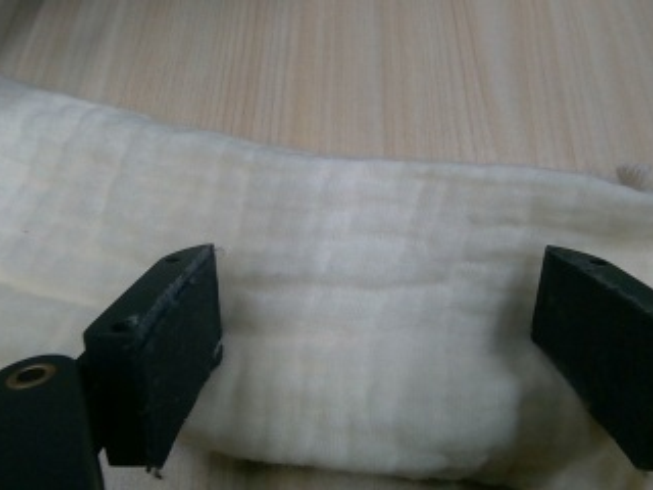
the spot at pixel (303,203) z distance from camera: 12cm
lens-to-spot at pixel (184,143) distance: 12cm
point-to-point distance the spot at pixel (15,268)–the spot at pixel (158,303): 7cm
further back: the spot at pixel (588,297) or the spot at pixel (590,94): the spot at pixel (590,94)
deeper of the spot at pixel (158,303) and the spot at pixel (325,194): the spot at pixel (325,194)
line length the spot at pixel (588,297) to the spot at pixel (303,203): 7cm
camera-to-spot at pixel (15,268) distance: 11cm
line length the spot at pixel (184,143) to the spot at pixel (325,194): 4cm
